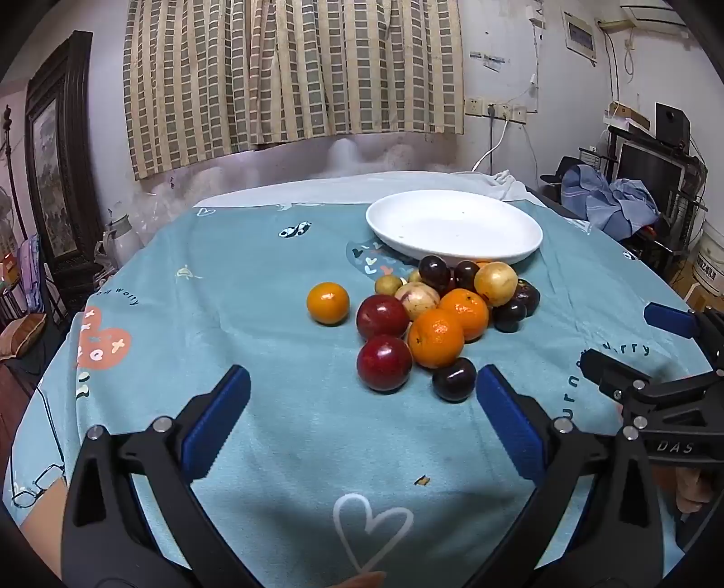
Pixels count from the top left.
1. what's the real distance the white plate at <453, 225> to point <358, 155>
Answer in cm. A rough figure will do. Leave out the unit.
83
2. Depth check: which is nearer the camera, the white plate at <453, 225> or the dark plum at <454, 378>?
dark plum
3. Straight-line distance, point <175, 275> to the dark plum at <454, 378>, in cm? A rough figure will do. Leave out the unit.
35
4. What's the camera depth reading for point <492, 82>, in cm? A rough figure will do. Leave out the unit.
90
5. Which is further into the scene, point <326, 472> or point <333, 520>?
point <326, 472>
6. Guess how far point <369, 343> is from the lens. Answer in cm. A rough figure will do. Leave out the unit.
19
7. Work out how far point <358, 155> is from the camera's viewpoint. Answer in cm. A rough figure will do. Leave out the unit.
109
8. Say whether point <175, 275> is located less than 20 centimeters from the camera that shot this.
no
